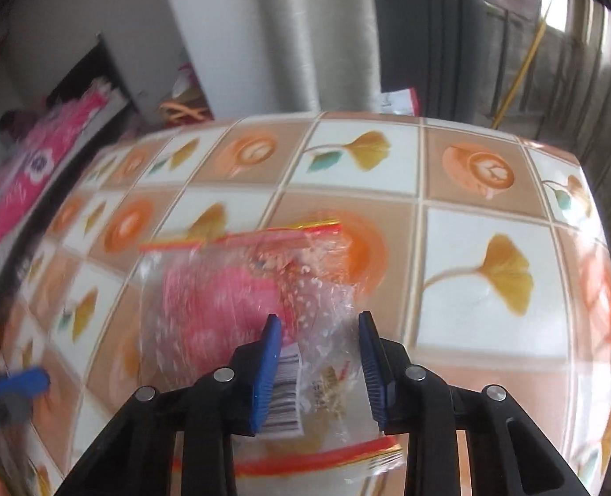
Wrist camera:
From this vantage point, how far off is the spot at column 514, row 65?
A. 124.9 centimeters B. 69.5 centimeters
B. 69.5 centimeters

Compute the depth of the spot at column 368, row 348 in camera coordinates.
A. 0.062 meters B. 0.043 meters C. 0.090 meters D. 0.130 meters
C. 0.090 meters

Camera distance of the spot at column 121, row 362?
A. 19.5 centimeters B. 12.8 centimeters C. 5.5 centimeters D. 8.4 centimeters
B. 12.8 centimeters

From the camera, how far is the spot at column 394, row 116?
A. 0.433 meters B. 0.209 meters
B. 0.209 meters

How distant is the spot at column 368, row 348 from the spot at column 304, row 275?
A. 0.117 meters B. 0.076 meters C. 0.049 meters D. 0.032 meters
C. 0.049 meters

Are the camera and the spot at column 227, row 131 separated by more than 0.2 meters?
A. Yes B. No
A. Yes

